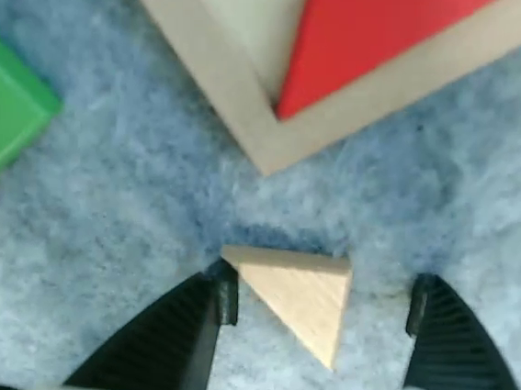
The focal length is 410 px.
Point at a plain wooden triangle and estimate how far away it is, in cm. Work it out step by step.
Pixel: (300, 291)
Endpoints: (273, 311), (333, 257)
Span in pixels = √((333 − 273)² + (311 − 257)²) = 81 px
Real span ≈ 2.1 cm
Depth = focal length × real span / span in pixels = 410 × 2.1 / 81 = 10.6 cm
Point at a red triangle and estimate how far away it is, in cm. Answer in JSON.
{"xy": [390, 17], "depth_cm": 7.3}
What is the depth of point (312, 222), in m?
0.107
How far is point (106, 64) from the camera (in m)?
0.091
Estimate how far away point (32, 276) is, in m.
0.125
